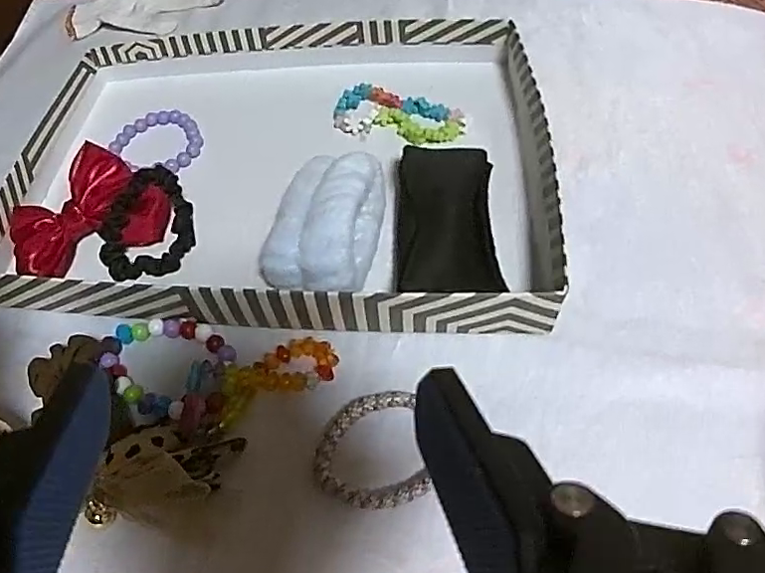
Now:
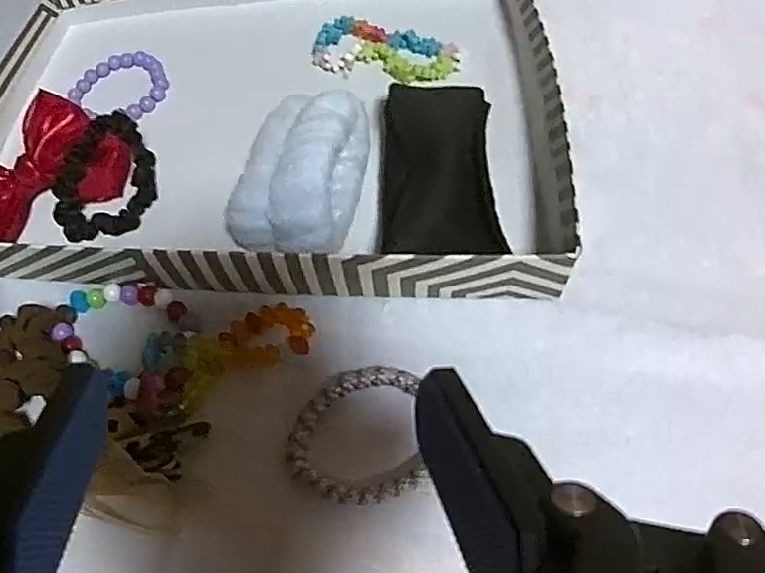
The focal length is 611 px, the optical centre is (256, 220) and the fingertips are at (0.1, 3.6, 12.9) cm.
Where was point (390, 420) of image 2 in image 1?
[404, 437]
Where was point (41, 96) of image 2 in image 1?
[87, 148]
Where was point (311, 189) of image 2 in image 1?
[336, 238]
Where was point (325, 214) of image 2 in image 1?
[348, 260]
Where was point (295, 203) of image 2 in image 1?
[322, 250]
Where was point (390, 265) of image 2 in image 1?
[404, 302]
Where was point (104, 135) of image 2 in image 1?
[147, 186]
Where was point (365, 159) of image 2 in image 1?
[382, 213]
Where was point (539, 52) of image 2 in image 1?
[536, 117]
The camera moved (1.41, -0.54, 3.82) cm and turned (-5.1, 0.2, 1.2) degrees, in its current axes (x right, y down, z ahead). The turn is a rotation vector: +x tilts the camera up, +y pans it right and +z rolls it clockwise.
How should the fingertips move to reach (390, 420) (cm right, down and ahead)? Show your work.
In image 1: (404, 437)
Lens distortion: too large to triangulate
Estimated depth ≈ 22.3 cm
Right of the camera ≈ 5.2 cm
Down from the camera ≈ 7.7 cm
From the fingertips = (right, down, depth) − fingertips = (5.2, 7.7, 22.3) − (0.1, 3.6, 12.9) = (5.1, 4.1, 9.4) cm
Between the fingers? no
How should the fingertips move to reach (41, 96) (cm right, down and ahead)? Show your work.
In image 1: (87, 148)
Lens distortion: too large to triangulate
Estimated depth ≈ 33.6 cm
Right of the camera ≈ -12.6 cm
Down from the camera ≈ -7.2 cm
From the fingertips = (right, down, depth) − fingertips = (-12.6, -7.2, 33.6) − (0.1, 3.6, 12.9) = (-12.7, -10.8, 20.7) cm
Between the fingers? no
